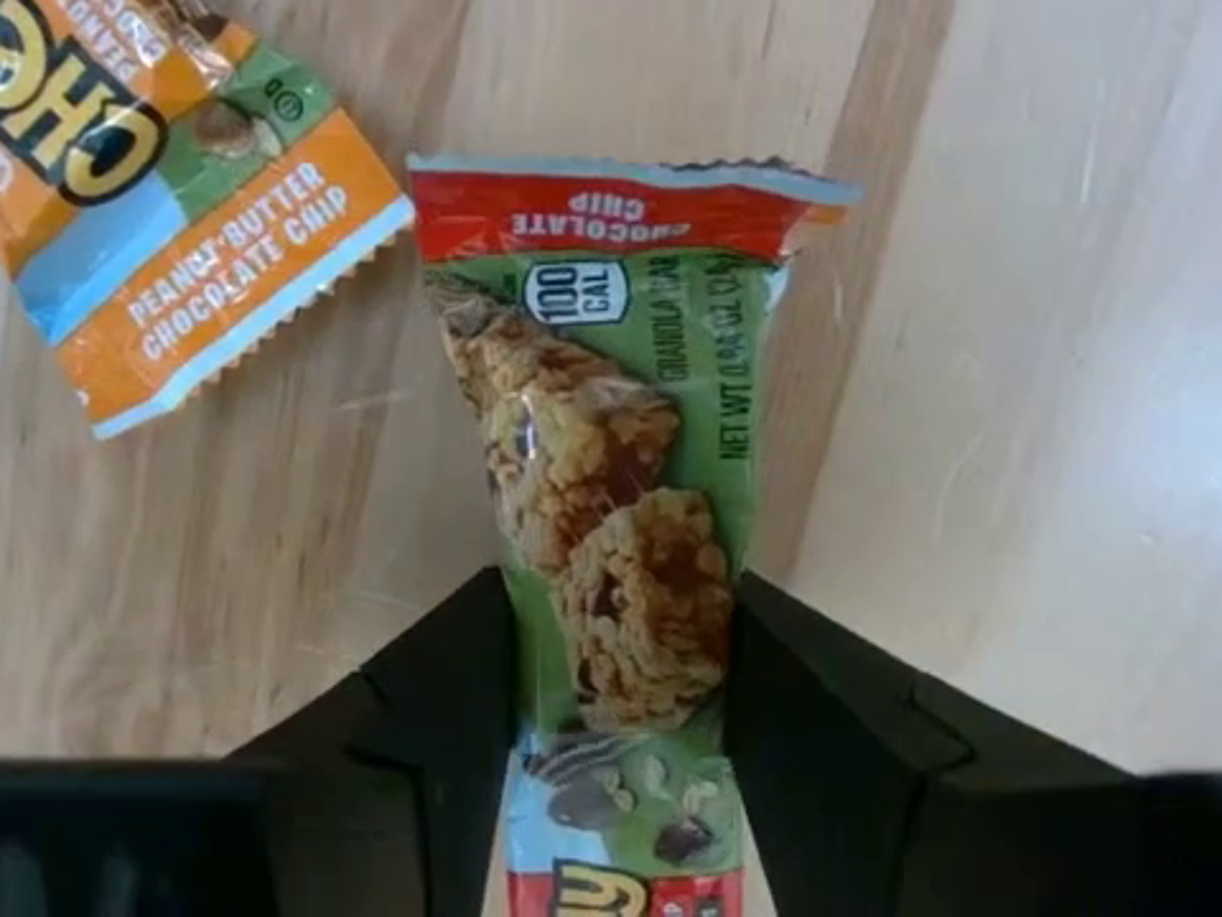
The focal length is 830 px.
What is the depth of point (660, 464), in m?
0.084
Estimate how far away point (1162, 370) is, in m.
0.092
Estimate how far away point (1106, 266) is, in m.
0.089
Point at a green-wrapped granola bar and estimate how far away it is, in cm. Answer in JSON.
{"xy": [602, 434], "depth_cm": 8.3}
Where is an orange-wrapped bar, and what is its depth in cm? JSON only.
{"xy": [151, 199], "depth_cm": 8.2}
